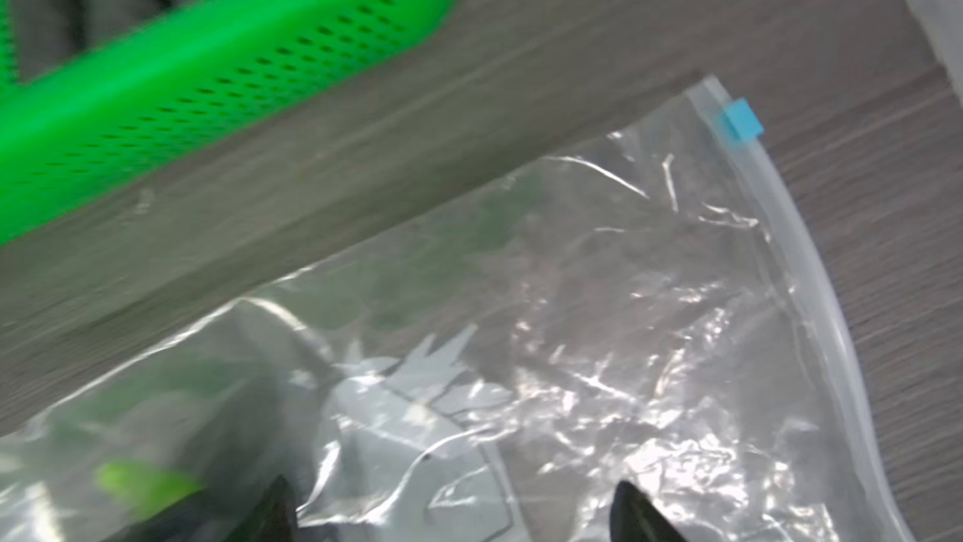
- How much do the fingers need to go left or right to get in line with the green basket @ column 16, row 153 in centimetres? Reply in plain English.
- Best guess: 11.0 cm left.
- Teleop check: in the wrist view, should I jog up or down to line up with the green basket @ column 16, row 153, and how far in centimetres? Reply in plain English.
- Moving 6.0 cm up aligns it.
